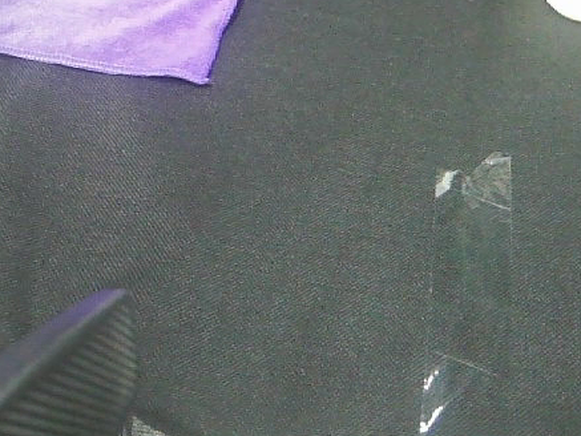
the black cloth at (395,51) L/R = Right
